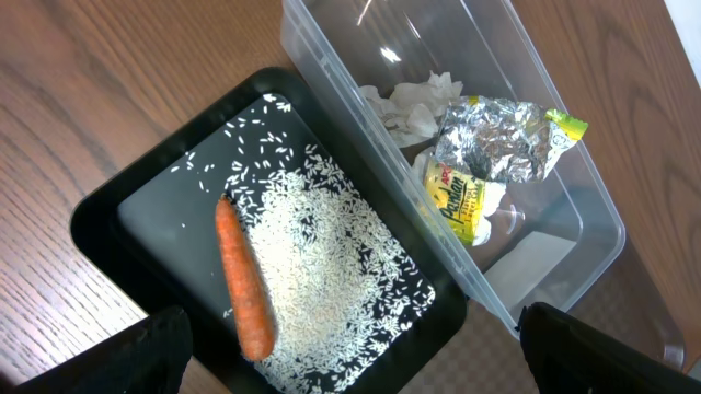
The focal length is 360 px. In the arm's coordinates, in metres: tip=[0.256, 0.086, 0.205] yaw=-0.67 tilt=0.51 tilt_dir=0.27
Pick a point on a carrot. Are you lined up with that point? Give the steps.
Carrot: pixel (246, 293)
Going straight down, the gripper lands at: (270, 225)
Gap right in the image ~ -0.021 m
Gap up in the image ~ -0.050 m
Image right, in the arm's axes = (cos(yaw), sin(yaw)) = (cos(-0.67), sin(-0.67)) = (0.784, -0.621)
Image up, in the arm's axes = (-sin(yaw), cos(yaw)) = (0.621, 0.784)
Move = gap right * image right + gap up * image up = -0.021 * (0.784, -0.621) + (-0.050) * (0.621, 0.784) = (-0.048, -0.026) m
Goal = tip + move = (0.256, 0.086) + (-0.048, -0.026) = (0.208, 0.060) m
Distance to move = sqrt((-0.048)**2 + (-0.026)**2) = 0.055 m
Lined up (within 0.02 m)? 0.055 >= 0.02, so no
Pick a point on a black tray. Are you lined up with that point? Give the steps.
Black tray: pixel (161, 286)
Going straight down, the gripper lands at: (270, 225)
Gap right in the image ~ -0.084 m
Gap up in the image ~ -0.046 m
Image right, in the arm's axes = (cos(yaw), sin(yaw)) = (cos(-0.67), sin(-0.67)) = (0.784, -0.621)
Image up, in the arm's axes = (-sin(yaw), cos(yaw)) = (0.621, 0.784)
Move = gap right * image right + gap up * image up = -0.084 * (0.784, -0.621) + (-0.046) * (0.621, 0.784) = (-0.094, 0.016) m
Goal = tip + move = (0.256, 0.086) + (-0.094, 0.016) = (0.162, 0.102) m
Distance to move = sqrt((-0.094)**2 + 0.016**2) = 0.095 m
Lined up (within 0.02 m)? 0.095 >= 0.02, so no
